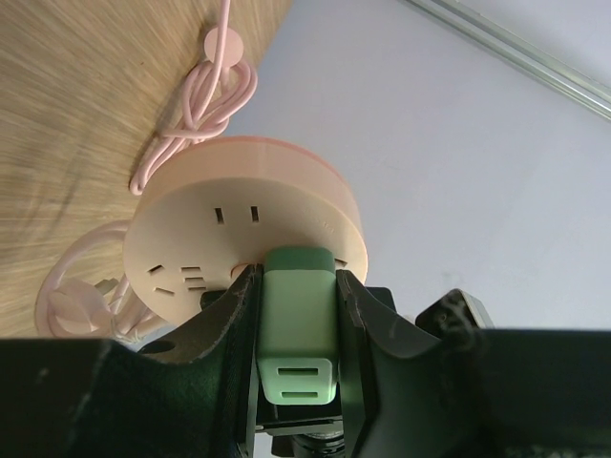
Query: The point at <2, 260> and the point at <17, 107>: which one is nearer to the camera?
Result: the point at <17, 107>
Query: Depth of the point at <389, 242> from the viewer?
Result: about 632 mm
Query: So how far away from us is the point at <558, 118> in this picture?
Result: about 638 mm
